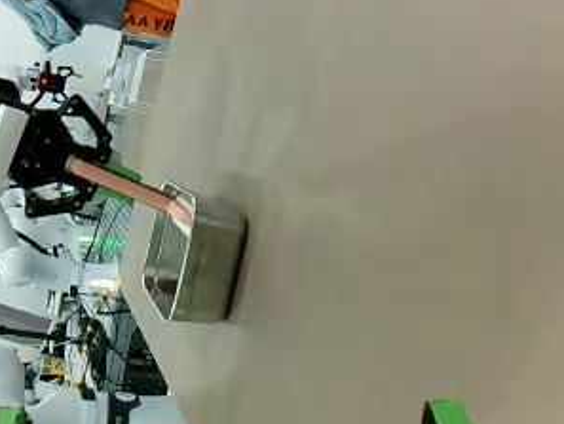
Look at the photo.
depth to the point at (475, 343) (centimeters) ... 31.9
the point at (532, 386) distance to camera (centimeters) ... 27.8
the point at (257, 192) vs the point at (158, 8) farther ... point at (158, 8)
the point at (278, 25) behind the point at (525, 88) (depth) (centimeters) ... 36.6
